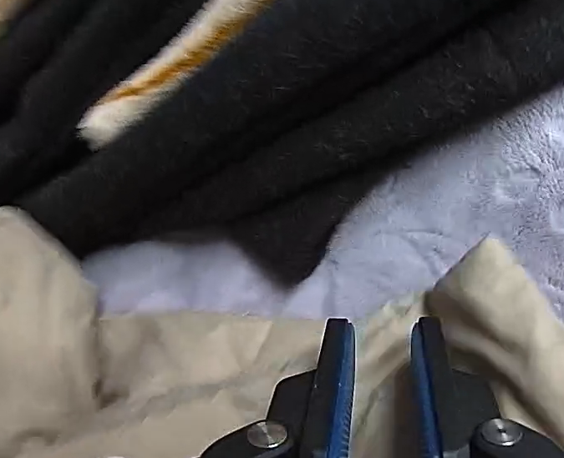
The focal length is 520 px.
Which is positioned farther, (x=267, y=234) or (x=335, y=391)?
(x=267, y=234)

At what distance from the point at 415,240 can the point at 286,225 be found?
0.049m

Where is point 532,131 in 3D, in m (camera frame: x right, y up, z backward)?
(0.084, 0.033, -0.158)

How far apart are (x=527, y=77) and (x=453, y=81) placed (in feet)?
0.085

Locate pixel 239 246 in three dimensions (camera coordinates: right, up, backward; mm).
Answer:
(-17, -7, -209)

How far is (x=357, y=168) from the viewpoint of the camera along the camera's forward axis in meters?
0.185

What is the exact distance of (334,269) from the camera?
19.1cm

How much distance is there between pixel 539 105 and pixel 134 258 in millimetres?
187

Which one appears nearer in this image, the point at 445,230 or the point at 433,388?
the point at 433,388

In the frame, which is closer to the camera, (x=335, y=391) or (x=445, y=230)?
(x=335, y=391)

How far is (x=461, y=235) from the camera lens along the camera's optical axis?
164 millimetres

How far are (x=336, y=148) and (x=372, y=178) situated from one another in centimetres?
2.2

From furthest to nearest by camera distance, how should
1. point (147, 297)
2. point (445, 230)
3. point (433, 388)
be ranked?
point (147, 297) → point (445, 230) → point (433, 388)

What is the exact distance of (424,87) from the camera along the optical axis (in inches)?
6.43

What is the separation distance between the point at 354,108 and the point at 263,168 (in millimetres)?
39

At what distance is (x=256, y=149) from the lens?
0.182 meters

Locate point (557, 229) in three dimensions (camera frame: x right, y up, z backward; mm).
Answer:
(85, -1, -145)

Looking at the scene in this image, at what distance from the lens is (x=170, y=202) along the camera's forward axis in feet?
0.664

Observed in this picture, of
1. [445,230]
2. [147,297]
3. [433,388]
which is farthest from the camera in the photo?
[147,297]

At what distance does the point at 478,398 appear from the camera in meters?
0.086

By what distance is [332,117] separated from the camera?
173mm

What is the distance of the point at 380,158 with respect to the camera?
0.602 ft
